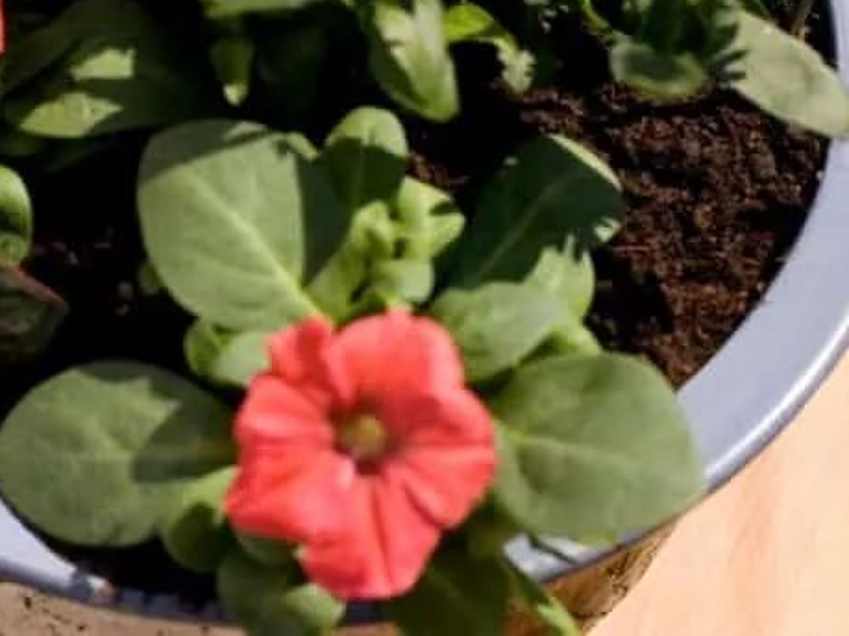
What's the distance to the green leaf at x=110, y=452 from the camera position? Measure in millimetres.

741 mm

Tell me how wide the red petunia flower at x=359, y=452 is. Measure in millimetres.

61 mm

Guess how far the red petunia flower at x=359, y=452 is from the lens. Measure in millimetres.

705 mm

